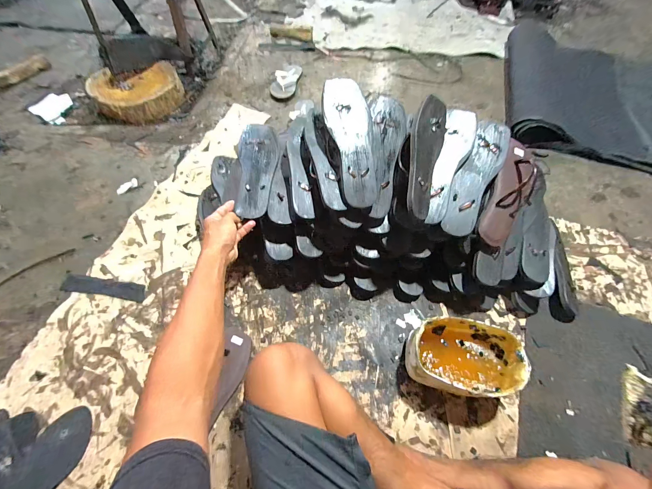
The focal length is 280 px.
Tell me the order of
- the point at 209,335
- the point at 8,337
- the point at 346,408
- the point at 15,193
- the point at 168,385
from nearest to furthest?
the point at 168,385
the point at 209,335
the point at 346,408
the point at 8,337
the point at 15,193

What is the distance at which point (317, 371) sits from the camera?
448 millimetres

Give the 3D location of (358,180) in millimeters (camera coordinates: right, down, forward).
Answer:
(64, -124, 543)

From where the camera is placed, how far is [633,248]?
2.386 ft

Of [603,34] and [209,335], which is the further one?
[603,34]

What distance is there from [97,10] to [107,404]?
6.054ft

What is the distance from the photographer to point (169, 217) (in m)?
0.811

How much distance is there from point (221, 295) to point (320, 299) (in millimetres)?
286

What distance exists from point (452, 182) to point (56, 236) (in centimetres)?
105.0

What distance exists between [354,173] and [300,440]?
44.6cm

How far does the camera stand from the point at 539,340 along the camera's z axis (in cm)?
61.9

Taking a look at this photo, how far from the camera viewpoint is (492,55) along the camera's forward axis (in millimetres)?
1269

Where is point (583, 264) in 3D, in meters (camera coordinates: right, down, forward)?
(0.654, 0.052, 0.706)

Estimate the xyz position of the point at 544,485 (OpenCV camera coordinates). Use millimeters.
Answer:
(318, 351, 404)

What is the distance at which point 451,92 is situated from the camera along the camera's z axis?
115.0 centimetres

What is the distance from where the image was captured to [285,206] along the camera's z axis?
609 millimetres

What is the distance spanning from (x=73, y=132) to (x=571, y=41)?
7.516 ft

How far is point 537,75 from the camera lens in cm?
105.3

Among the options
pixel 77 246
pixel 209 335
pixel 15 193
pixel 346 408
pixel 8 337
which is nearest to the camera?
pixel 209 335

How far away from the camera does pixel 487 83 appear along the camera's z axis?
118.9 centimetres

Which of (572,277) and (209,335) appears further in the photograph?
(572,277)

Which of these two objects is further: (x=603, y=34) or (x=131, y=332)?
(x=603, y=34)

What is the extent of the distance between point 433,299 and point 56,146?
1333 mm
